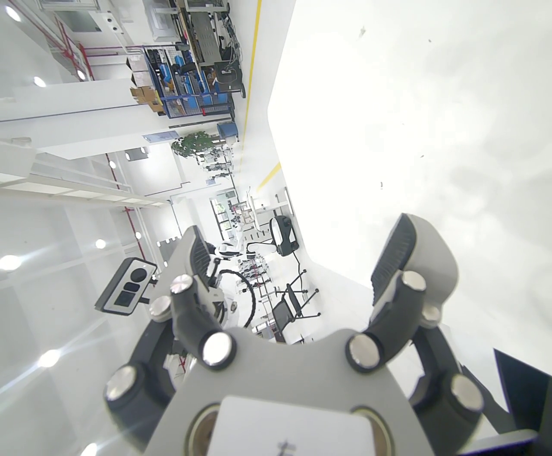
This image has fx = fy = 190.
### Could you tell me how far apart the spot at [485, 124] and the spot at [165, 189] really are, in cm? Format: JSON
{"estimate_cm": 774.4}

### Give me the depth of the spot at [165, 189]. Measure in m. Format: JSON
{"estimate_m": 6.458}

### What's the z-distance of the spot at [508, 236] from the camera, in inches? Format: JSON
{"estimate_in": 6.9}

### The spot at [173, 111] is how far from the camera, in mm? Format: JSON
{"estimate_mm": 4405}

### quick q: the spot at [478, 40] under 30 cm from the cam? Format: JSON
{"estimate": true}

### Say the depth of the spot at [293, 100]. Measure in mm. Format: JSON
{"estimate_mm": 495}

